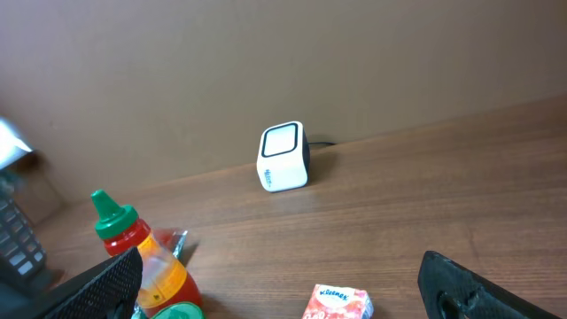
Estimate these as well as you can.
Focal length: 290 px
Question: How should the gripper move sideways to get away from the bottle: to the left or to the right?
Answer: Right.

Question: Is the end effector offset to the left relative to the green lid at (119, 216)?
Answer: Nope.

Question: For moving the green lid to the bottle, state the direction in the image: up or down.
Answer: Down.

Question: i'm wondering: would 3 inches forward leave the fingertips short of the bottle?
Answer: Yep.

Question: Is 2.7 inches of forward travel enough to carry the fingertips beyond the point where they line up with the green lid?
Answer: Nope.

